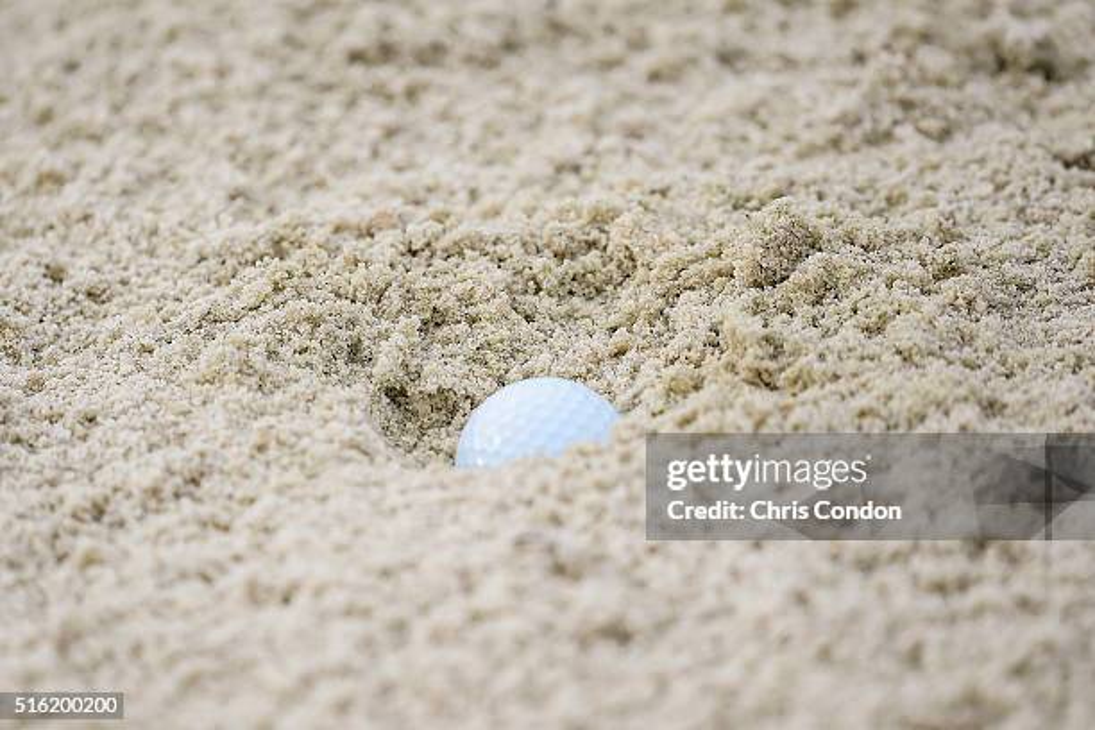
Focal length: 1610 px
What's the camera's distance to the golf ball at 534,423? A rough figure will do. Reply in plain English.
Estimated at 39 centimetres.
